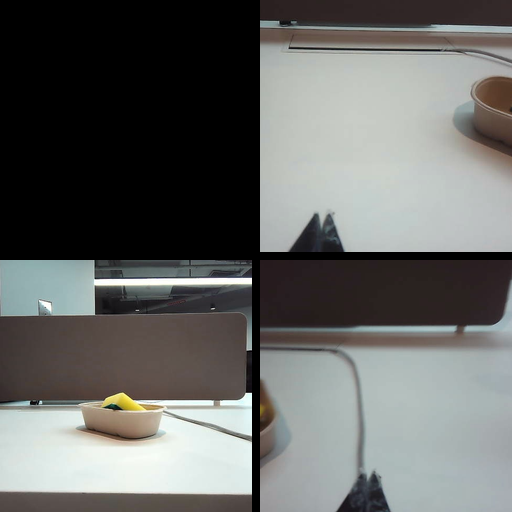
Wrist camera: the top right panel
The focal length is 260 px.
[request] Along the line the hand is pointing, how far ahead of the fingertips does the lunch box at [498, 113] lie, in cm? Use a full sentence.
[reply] Along the gripper's pointing direction, the lunch box at [498, 113] lies ahead of the fingertips by 20.4 centimeters.
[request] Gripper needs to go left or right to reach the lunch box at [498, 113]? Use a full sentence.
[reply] Relative to the gripper, the lunch box at [498, 113] is on the right.
